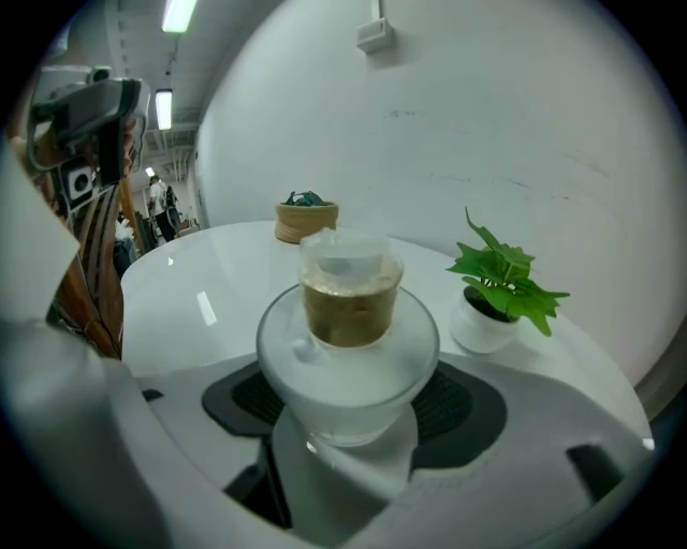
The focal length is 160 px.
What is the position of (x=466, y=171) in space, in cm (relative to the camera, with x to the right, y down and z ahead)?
(25.1, -20.7, 25.6)

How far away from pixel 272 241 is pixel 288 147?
1.526 ft

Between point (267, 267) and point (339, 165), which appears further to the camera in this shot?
point (339, 165)

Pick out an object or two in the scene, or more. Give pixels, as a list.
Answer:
- container (349,290)

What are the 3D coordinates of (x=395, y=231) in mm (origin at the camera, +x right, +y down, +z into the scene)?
(134, -105, 411)

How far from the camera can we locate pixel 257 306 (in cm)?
18.4

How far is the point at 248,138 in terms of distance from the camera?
0.746 m

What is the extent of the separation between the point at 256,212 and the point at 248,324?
98.0cm

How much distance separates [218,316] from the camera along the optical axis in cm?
16.2

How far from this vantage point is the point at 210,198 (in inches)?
60.65

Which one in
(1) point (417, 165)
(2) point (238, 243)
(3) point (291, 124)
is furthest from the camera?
(3) point (291, 124)

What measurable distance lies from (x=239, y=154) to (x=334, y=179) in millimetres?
973

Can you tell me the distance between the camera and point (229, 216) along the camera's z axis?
130.9cm

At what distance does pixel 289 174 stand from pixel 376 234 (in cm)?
47.0

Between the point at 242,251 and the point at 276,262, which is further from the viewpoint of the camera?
the point at 242,251

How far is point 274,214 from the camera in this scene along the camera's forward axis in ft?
2.541

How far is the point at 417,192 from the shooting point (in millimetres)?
341

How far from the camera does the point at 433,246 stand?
360 millimetres
